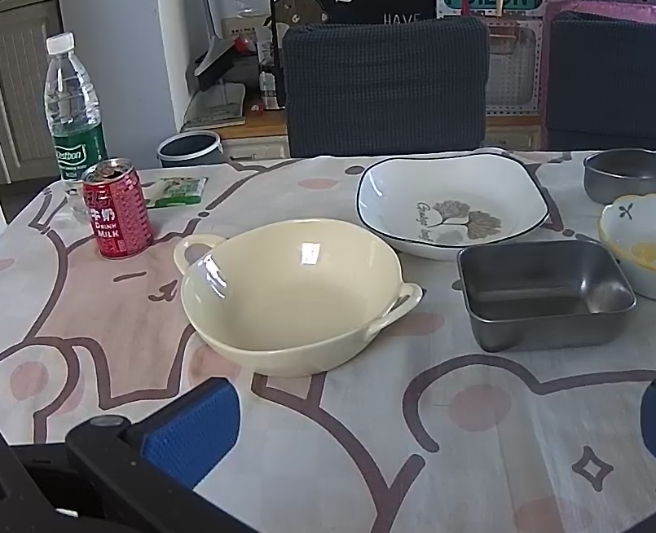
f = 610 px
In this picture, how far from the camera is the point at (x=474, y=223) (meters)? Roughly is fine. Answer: ~0.63 m
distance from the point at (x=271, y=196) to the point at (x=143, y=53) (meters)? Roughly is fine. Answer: ~1.73 m
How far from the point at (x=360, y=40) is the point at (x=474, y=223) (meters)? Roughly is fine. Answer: ~0.56 m
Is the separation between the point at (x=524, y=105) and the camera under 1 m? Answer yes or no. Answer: no
